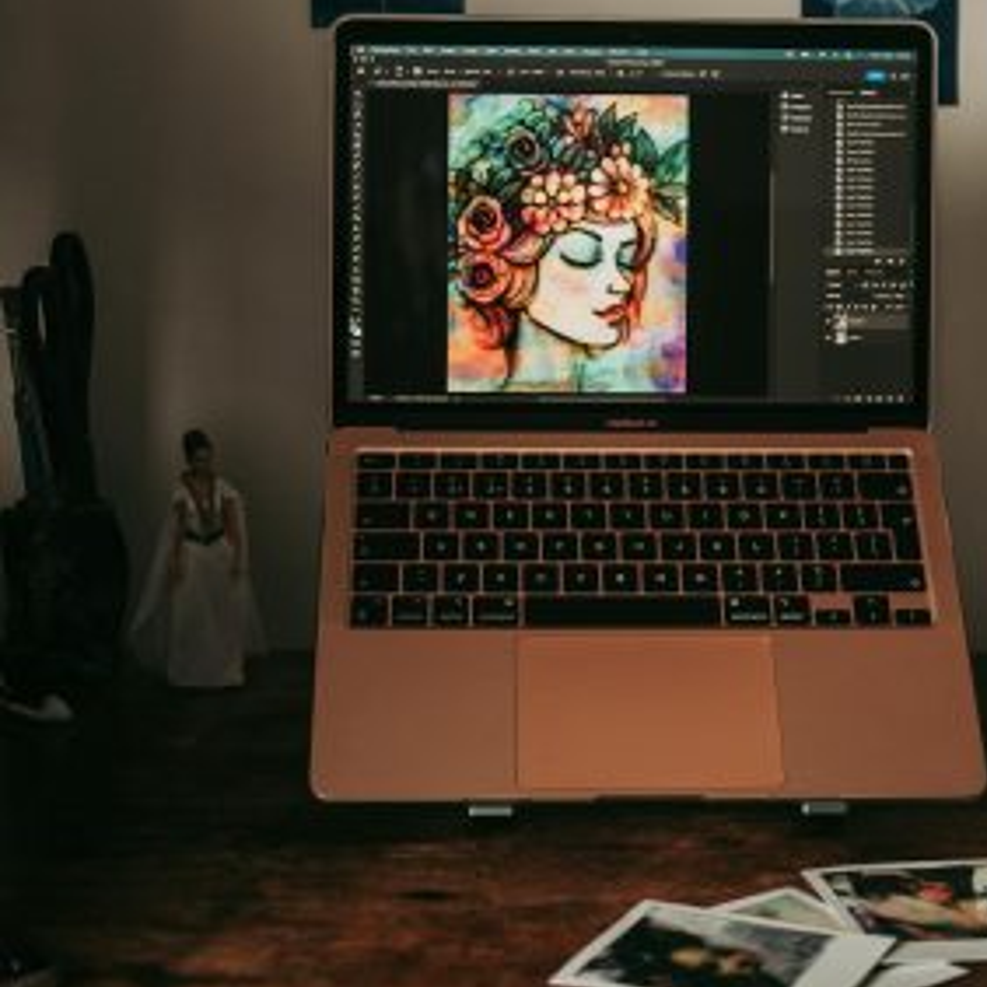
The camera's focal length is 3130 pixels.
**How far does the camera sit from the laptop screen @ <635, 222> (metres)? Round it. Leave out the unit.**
1.57

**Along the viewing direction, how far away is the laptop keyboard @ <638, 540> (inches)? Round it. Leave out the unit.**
59

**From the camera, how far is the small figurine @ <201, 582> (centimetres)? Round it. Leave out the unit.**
160

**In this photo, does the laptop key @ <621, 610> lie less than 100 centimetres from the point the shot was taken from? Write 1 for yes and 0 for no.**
0

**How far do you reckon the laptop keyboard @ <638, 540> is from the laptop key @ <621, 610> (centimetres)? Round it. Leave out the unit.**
4

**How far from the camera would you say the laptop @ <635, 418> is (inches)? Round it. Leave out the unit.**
61

